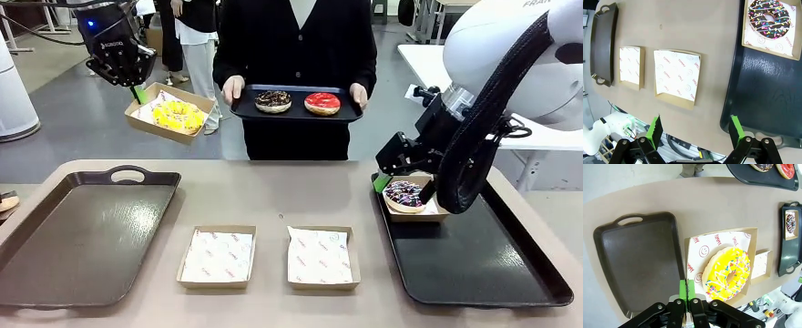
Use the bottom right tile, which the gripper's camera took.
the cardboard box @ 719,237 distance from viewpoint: 16.4 cm
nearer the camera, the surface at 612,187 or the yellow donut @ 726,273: the yellow donut @ 726,273
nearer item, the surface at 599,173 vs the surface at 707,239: the surface at 707,239
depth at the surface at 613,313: 42.7 cm
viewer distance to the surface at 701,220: 40.9 cm
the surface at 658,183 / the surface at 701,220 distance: 19.0 cm
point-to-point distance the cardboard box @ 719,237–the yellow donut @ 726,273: 5.2 cm
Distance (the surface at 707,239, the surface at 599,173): 155.5 cm
